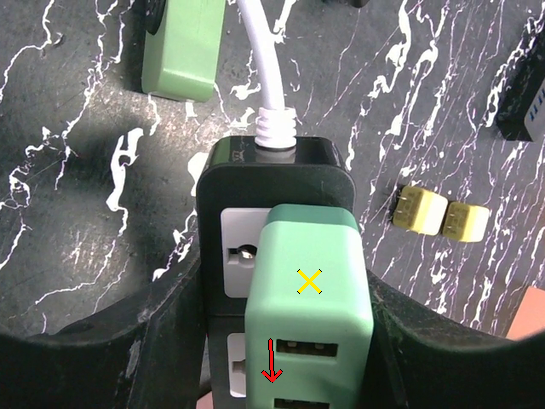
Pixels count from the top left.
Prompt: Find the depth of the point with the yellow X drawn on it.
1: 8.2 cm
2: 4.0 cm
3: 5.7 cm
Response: 1

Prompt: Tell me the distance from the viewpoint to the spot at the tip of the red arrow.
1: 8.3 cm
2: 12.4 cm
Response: 1

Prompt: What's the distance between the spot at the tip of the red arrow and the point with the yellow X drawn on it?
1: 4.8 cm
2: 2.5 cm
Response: 2

